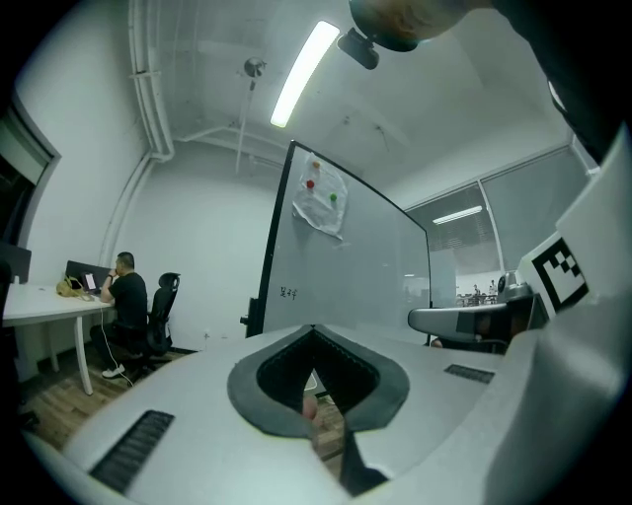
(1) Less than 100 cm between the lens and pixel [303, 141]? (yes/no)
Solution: No
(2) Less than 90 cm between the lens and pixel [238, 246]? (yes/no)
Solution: No
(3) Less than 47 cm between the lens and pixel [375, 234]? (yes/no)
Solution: No
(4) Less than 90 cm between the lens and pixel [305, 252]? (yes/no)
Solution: Yes
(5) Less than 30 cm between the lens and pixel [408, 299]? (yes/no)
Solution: No
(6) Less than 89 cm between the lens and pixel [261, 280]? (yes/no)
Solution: Yes
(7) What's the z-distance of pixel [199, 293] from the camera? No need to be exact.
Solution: 170 cm
